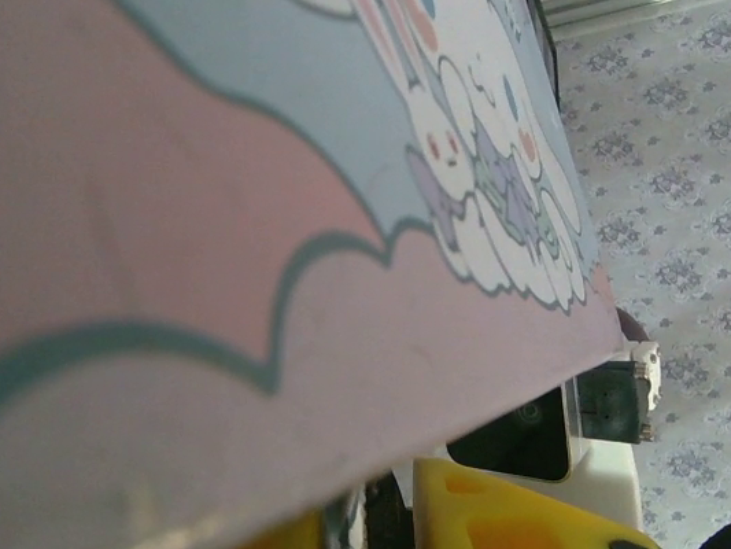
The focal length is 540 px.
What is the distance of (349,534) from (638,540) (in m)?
0.035

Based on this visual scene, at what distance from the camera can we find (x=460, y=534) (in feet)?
0.214

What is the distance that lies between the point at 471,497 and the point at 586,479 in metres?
0.107

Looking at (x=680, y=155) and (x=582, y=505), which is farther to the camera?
(x=680, y=155)

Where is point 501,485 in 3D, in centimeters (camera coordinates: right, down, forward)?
(2.0, 3.0, 7.7)

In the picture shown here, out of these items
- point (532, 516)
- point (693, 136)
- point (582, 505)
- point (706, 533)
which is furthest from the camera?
point (693, 136)

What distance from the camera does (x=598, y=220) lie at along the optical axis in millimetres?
707

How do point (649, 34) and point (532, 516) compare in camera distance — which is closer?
point (532, 516)

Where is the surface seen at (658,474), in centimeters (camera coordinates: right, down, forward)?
(35.8, 24.4, 64.7)

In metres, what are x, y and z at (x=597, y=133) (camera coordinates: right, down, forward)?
(0.309, -0.187, 0.718)

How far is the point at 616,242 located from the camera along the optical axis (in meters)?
0.695

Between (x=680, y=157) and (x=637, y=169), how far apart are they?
51 millimetres

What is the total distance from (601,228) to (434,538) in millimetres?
715

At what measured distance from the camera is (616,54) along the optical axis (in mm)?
714

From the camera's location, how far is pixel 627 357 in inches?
6.64

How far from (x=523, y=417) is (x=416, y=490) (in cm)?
9.6

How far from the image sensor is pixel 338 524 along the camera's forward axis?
0.222 feet

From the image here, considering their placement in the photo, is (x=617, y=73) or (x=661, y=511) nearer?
(x=661, y=511)

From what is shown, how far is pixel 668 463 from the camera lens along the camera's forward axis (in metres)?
0.643

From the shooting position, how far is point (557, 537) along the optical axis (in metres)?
0.064

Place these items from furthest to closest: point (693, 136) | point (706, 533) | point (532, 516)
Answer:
point (693, 136)
point (706, 533)
point (532, 516)

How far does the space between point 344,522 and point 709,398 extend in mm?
708

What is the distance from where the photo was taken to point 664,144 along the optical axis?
679mm
